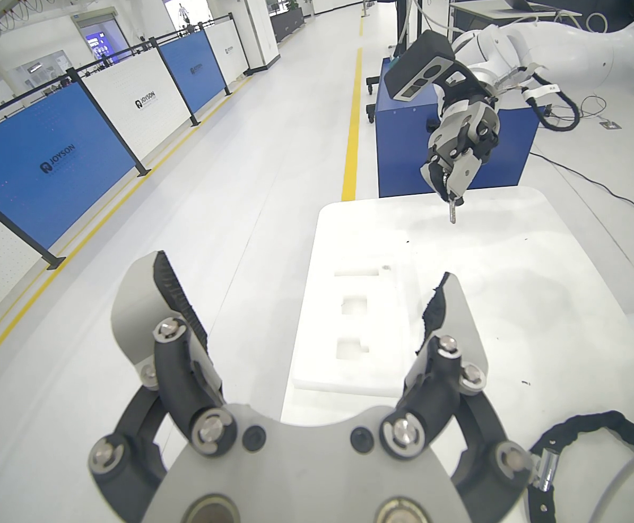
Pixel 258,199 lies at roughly 202 centimetres from the camera.
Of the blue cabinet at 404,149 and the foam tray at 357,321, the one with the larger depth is the blue cabinet.
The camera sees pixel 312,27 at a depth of 628 centimetres.
